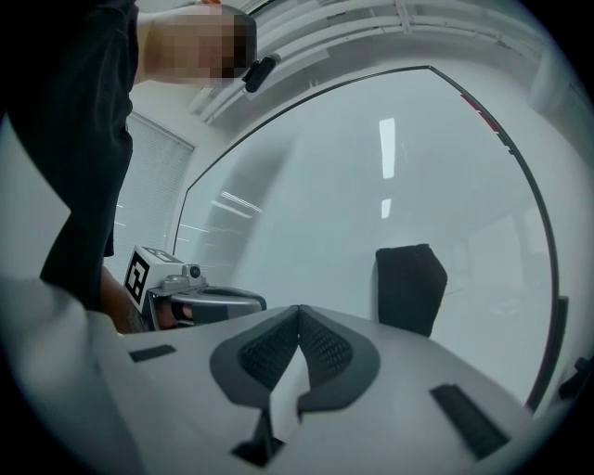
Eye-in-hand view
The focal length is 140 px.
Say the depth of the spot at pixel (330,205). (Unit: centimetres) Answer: 21.2cm
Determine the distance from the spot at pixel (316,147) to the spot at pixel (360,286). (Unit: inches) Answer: 10.3in
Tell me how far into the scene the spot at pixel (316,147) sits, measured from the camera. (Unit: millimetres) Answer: 253mm
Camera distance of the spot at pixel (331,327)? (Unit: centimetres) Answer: 7.2cm
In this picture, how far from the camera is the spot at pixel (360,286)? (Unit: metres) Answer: 0.166m
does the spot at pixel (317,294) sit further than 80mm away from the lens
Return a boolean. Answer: true
